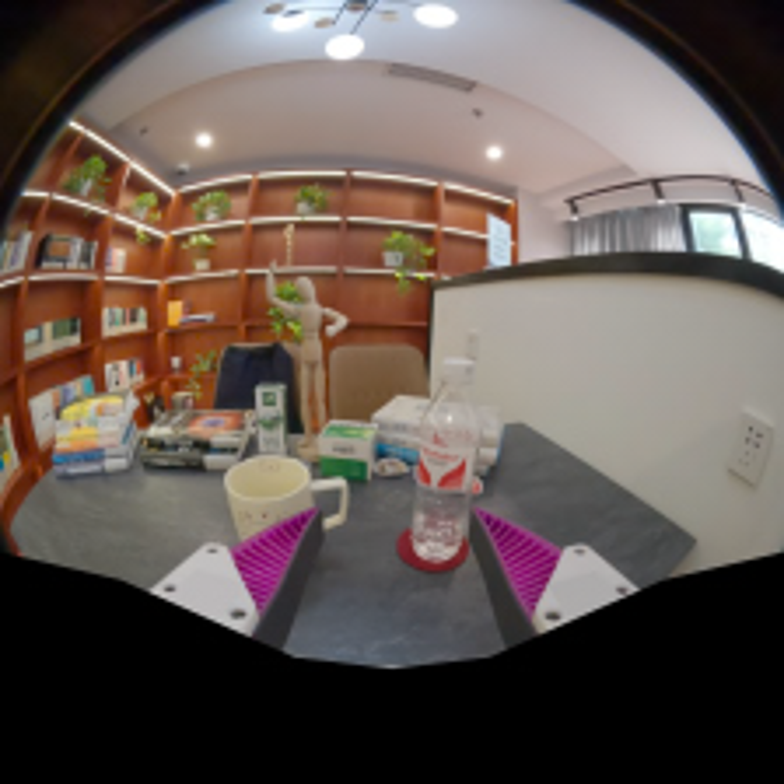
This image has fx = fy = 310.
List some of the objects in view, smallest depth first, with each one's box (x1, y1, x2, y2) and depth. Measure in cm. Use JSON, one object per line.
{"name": "clear plastic bottle", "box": [413, 357, 480, 564], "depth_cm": 26.5}
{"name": "white mug", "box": [224, 455, 350, 539], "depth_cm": 30.9}
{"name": "red coaster", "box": [396, 528, 469, 570], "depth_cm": 33.7}
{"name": "green box", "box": [318, 420, 378, 483], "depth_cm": 47.0}
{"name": "wooden mannequin figure", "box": [266, 262, 346, 462], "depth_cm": 49.0}
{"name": "beige chair", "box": [329, 343, 430, 420], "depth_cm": 115.7}
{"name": "green potted plant", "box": [192, 192, 231, 220], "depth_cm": 183.6}
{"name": "green potted plant", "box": [182, 234, 217, 273], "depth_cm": 202.2}
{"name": "green potted plant", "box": [294, 186, 329, 217], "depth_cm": 207.3}
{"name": "green potted plant", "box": [266, 280, 301, 343], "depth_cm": 222.3}
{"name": "green potted plant", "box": [186, 350, 217, 399], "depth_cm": 226.0}
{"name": "green potted plant", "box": [382, 231, 434, 294], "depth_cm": 228.5}

